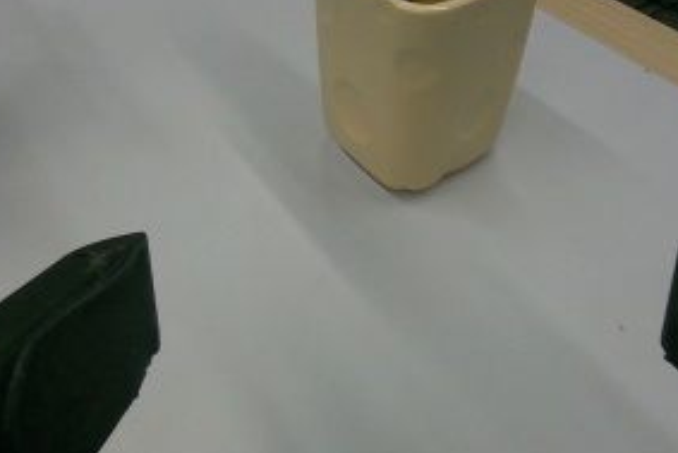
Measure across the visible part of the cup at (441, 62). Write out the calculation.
True size ≈ 9.6 cm
Endpoints: (319, 62), (518, 62)
Size in pixels = 518 - 319 = 199 px
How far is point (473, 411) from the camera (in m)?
0.210
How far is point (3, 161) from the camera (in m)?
0.298
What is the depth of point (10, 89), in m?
0.339
